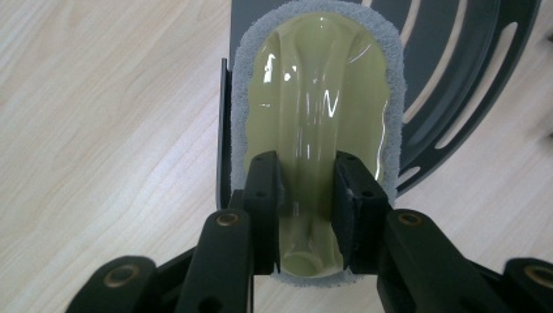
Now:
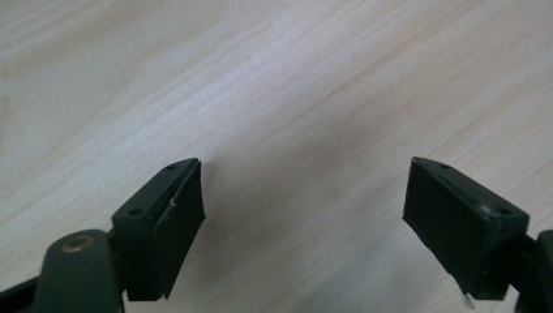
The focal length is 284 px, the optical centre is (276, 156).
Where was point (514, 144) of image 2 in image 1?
out of view
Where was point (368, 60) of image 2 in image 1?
out of view
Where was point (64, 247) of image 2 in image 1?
on the gripper
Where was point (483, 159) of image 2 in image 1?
out of view
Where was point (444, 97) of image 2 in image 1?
out of view
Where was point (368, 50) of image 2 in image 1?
out of view
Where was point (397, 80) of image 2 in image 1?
out of view
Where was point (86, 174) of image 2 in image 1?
out of view
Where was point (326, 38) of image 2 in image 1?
out of view
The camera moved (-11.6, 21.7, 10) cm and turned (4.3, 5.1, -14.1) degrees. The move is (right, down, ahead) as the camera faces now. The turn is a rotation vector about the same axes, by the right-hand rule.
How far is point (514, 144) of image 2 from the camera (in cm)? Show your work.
Match in image 1: out of view, so can't triangulate
Depth by eye ≈ 14.0 cm
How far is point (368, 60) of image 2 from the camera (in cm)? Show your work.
Match in image 1: out of view, so can't triangulate
Depth by eye ≈ 12.7 cm
